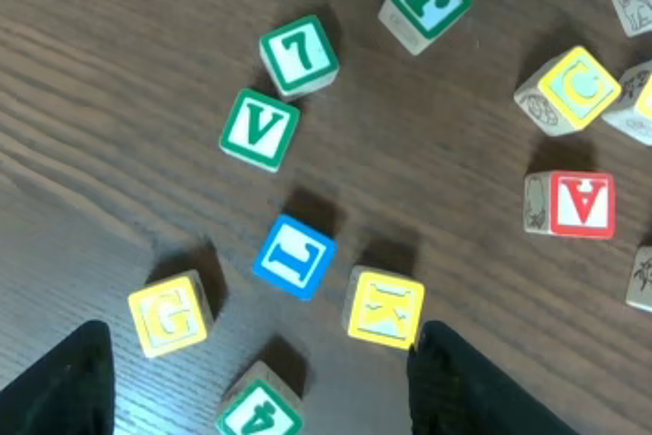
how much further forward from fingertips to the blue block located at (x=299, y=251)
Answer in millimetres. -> 153 millimetres
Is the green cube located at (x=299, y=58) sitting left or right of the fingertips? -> right
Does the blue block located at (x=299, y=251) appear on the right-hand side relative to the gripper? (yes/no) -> yes
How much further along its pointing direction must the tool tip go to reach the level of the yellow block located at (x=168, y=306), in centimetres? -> 14.1 centimetres
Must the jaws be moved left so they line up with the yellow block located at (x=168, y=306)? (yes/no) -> yes
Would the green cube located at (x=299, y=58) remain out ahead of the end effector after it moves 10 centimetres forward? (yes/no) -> yes
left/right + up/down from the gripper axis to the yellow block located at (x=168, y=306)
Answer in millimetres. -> left 40 millimetres, down 114 millimetres
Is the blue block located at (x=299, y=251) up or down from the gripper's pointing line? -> down
